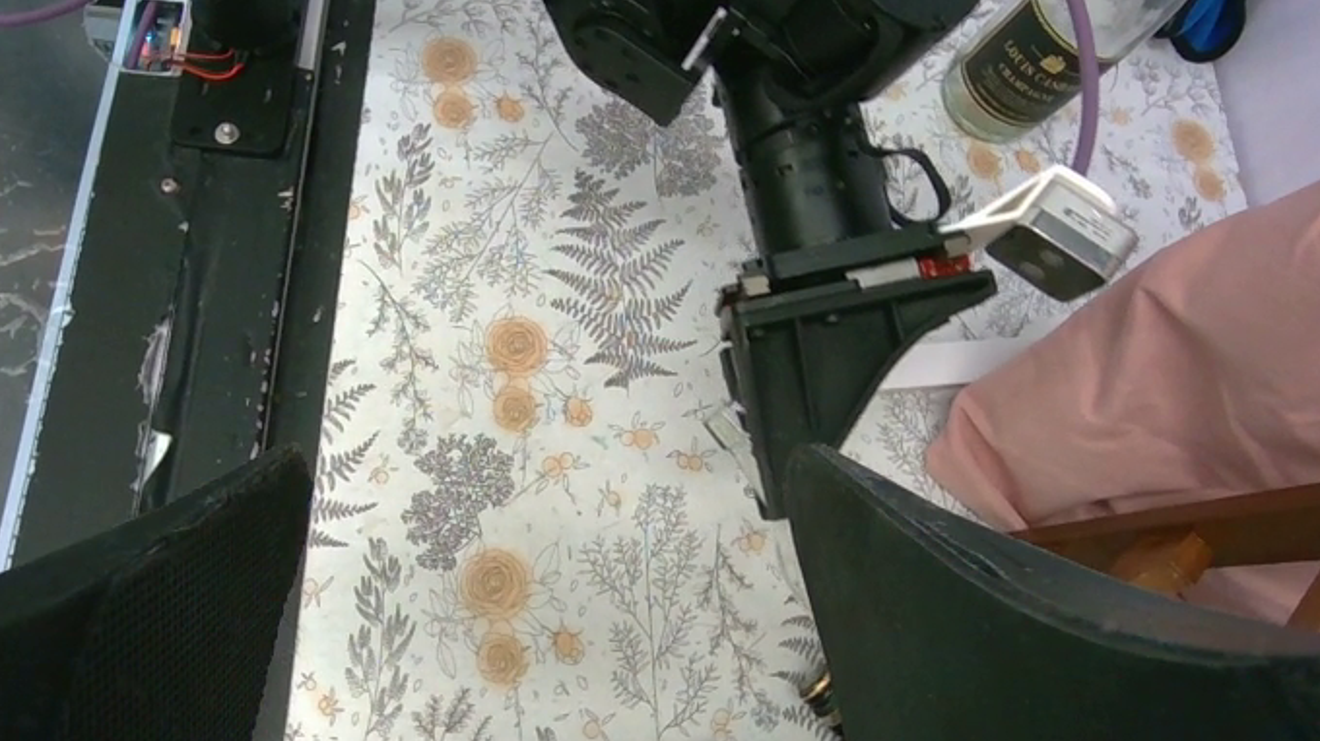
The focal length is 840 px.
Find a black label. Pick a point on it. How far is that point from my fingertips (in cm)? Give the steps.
Where the fingertips would meet: at (551, 466), depth ≈ 14.9 cm
Black label: at (1018, 72), depth ≈ 58.4 cm
Ahead = object depth - fingertip depth = 58.4 - 14.9 = 43.5 cm
Right of the fingertips ≈ 32.5 cm
Down from the fingertips ≈ -22.2 cm
Total distance = √(ahead² + right² + down²) = √(43.5² + 32.5² + (-22.2)²) = 58.7 cm
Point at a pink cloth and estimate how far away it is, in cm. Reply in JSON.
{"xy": [1190, 396], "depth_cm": 39.6}
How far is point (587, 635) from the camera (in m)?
0.491
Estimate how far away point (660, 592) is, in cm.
50.6
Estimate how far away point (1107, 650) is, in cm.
6.5
